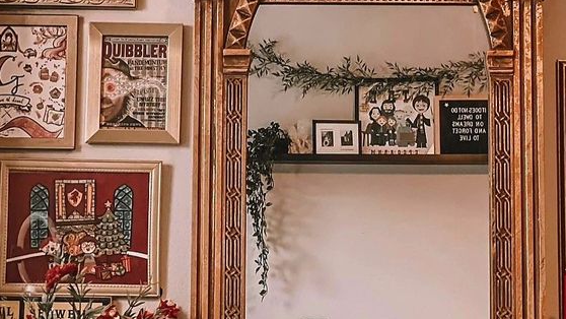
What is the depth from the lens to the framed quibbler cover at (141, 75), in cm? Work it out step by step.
Edges: (135, 22), (135, 144)
Real size parallel to the image plane ≈ 25.2 cm
Size in the image = 144 − 22 = 122 px
Focal length ≈ 1230 px
Depth = focal length × real size / size in the image = 1230 × 25.2 / 122 = 254.1 cm
